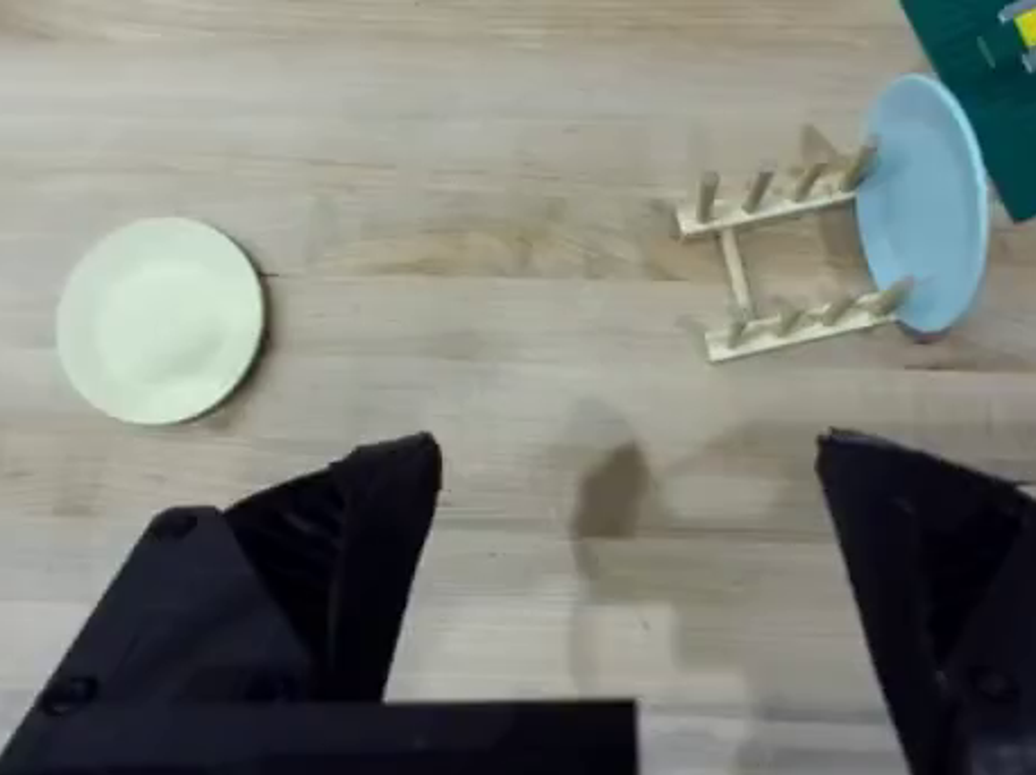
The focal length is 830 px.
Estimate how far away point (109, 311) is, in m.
0.45
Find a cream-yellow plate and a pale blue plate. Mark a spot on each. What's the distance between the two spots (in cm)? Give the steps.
Cream-yellow plate: at (164, 313), depth ≈ 45.3 cm
Pale blue plate: at (923, 218), depth ≈ 37.6 cm
Difference across the image ≈ 38.9 cm
Depth difference = 45.3 − 37.6 = 7.7 cm
Distance = √(difference across the image² + depth difference²) = √(38.9² + 7.7²) = 39.7 cm
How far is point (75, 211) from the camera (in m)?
0.47
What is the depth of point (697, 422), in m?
0.44
